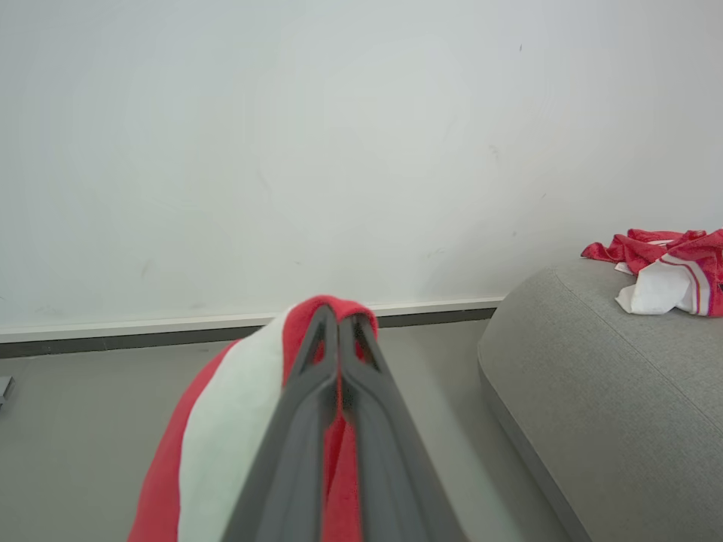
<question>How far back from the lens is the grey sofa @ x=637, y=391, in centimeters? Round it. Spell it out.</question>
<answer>Forty-five centimetres.</answer>
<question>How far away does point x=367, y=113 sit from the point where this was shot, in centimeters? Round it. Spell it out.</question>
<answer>Sixty centimetres.</answer>
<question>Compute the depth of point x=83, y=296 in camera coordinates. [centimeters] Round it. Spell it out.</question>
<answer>Sixty-two centimetres.</answer>
